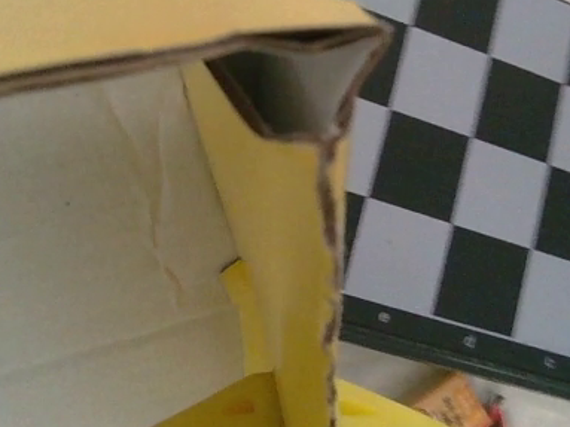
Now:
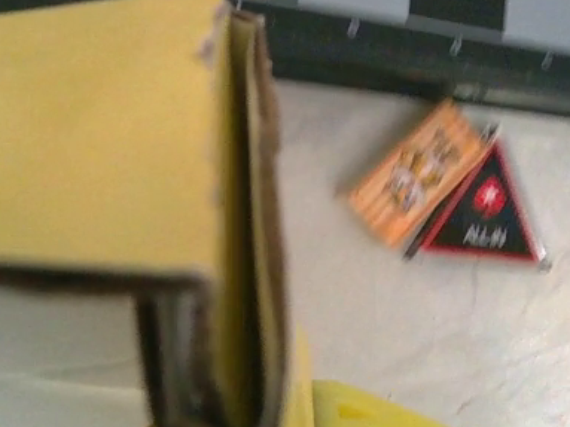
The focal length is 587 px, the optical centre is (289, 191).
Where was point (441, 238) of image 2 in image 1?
out of view
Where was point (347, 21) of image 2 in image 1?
[379, 309]
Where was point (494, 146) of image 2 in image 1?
[497, 416]
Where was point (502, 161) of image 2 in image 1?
[504, 426]
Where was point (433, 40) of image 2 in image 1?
[451, 331]
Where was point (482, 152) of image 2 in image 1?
[485, 423]
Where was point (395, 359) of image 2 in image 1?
out of view
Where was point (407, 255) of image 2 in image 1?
out of view
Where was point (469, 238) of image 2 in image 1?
out of view
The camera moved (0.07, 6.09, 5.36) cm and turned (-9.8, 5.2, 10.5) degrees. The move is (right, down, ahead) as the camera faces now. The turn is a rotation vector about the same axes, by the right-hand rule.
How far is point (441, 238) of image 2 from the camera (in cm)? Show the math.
Match in image 1: out of view, so can't triangulate
Depth by eye ≈ 24.5 cm
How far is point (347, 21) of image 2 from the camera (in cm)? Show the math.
Match in image 1: (379, 309)
Lens distortion: small
Corrected for the turn = (379, 309) rotated by (9.8, -5.2, -10.5) degrees = (335, 194)
Disparity in y = 194 - 21 = 173 px
Pixels from centre = 194 - 191 = 3 px
Depth = (focal length * move down - pixels from centre * move ahead) / disparity = (587 * 6.09 - 3 * 5.36) / 173 = (3574.83 - 16.08) / 173 = 3558.75 / 173 = 20.6 cm
